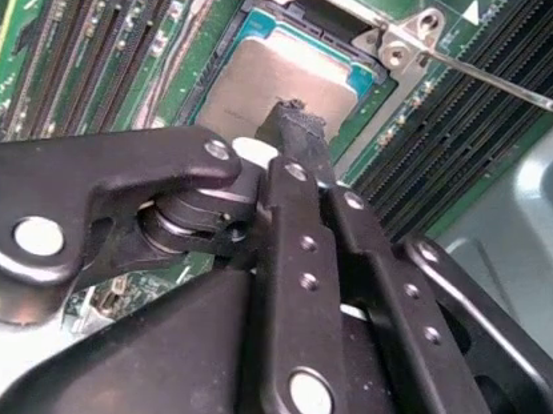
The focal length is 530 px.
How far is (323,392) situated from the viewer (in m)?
0.07

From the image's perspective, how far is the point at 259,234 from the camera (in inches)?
3.92

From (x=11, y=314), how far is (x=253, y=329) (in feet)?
0.10

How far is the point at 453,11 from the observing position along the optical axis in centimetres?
15.9

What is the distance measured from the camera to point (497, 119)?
0.18m

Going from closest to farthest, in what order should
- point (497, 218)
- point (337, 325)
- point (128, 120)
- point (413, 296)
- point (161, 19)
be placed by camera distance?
1. point (337, 325)
2. point (413, 296)
3. point (161, 19)
4. point (128, 120)
5. point (497, 218)

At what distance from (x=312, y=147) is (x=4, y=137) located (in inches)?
4.14

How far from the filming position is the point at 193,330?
0.07 meters

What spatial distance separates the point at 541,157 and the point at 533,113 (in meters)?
0.02

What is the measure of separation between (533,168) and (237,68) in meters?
0.12

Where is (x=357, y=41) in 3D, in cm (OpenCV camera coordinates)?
(2.5, -5.1, 16.1)

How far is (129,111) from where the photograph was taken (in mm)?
175

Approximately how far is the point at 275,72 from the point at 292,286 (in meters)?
0.10

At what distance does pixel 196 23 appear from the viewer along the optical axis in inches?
6.17

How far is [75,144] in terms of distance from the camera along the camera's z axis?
88 mm

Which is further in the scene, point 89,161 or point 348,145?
point 348,145

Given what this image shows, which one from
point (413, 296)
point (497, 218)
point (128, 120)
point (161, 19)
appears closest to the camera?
point (413, 296)

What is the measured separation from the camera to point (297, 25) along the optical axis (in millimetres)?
155

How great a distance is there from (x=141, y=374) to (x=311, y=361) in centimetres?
2.1

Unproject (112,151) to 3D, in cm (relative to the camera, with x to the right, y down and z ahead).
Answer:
(-2.9, -1.0, 9.1)

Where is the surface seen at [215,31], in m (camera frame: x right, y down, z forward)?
(-0.019, -0.054, 0.159)

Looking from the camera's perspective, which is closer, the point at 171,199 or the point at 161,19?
the point at 171,199

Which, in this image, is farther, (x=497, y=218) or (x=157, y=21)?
(x=497, y=218)
